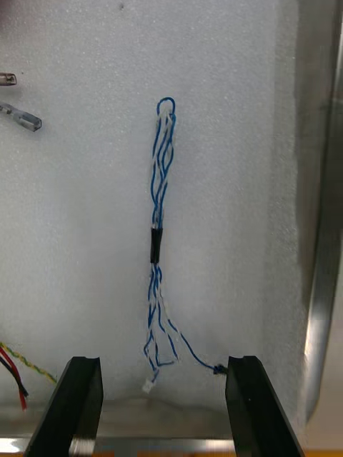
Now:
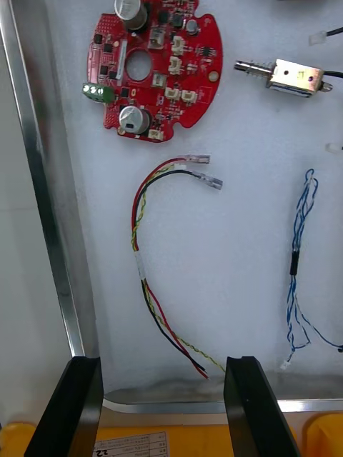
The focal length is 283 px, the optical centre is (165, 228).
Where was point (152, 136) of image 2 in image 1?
out of view
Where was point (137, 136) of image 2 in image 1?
out of view
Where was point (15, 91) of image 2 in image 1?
out of view
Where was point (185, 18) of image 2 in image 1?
out of view
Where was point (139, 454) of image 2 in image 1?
out of view
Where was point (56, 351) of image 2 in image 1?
out of view
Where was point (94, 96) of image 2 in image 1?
out of view
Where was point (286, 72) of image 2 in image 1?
out of view
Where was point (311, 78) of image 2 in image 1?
out of view
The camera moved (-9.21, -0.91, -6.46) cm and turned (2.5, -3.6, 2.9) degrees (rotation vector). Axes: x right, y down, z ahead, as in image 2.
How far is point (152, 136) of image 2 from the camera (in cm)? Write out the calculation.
Same point in image 1: out of view, so can't triangulate
Depth by eye ≈ 18.7 cm
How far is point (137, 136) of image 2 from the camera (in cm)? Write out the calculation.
Same point in image 1: out of view, so can't triangulate
Depth by eye ≈ 19.1 cm
